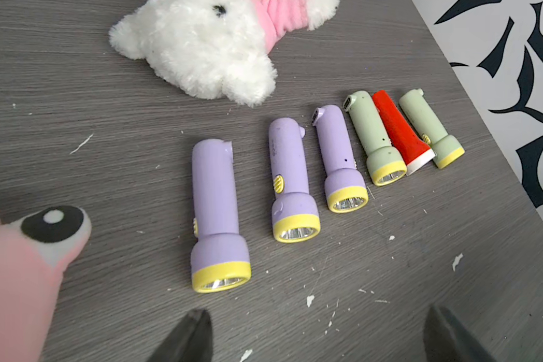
[request] Say whether the purple flashlight at (346, 192) is left of the gripper.
[reply] no
[request] Looking down the gripper's axis, how far ahead of the tips is the purple flashlight at (346, 192)?
[reply] about 0.239 m
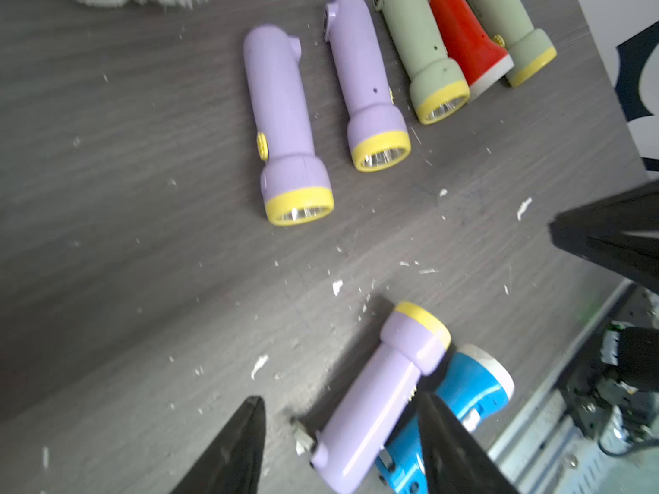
[request] Say whether the purple flashlight at (296, 191) is left of the gripper.
[reply] yes
[request] Looking down the gripper's axis, how far ahead of the tips is the purple flashlight at (296, 191)?
[reply] about 0.109 m
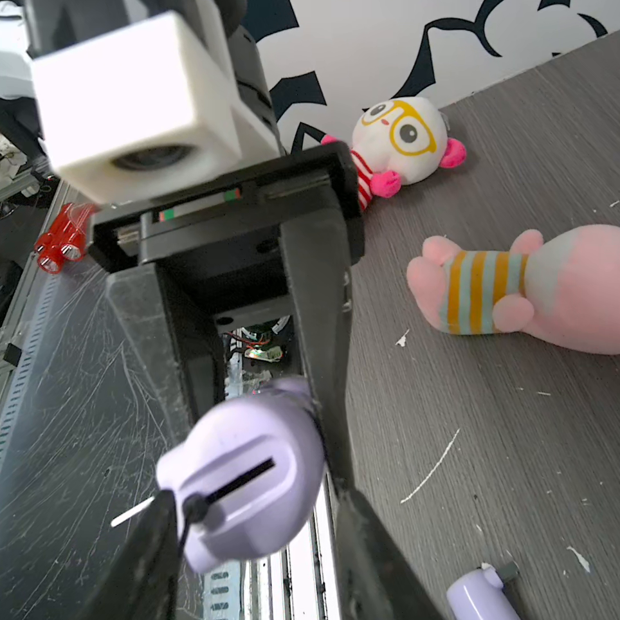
[request] Say whether the pink plush at (588, 289) is left of the gripper.
[reply] no
[request] Looking down the gripper's axis, how far ahead of the tips is the pink plush at (588, 289)?
[reply] about 0.216 m
